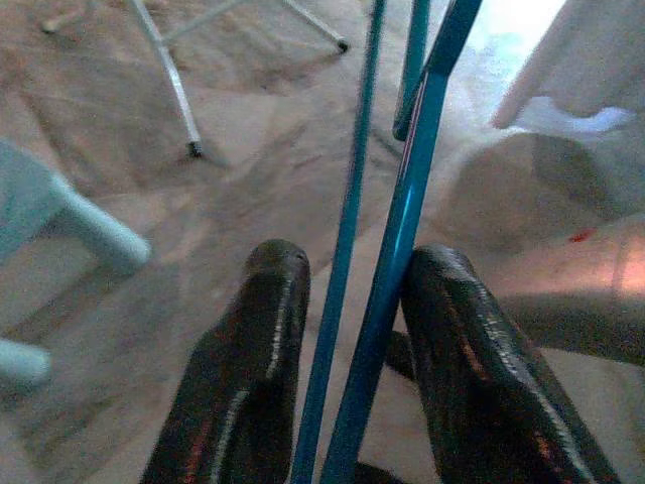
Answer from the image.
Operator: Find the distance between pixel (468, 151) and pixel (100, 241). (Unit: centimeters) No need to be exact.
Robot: 80 centimeters.
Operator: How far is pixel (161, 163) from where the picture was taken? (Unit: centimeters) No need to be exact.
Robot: 90 centimeters.
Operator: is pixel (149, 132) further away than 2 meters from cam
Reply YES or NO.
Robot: NO.
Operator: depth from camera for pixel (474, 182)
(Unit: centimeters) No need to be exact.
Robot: 93 centimeters.
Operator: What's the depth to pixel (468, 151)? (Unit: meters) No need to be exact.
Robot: 0.96 meters.
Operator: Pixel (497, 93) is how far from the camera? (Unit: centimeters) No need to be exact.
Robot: 105 centimeters.
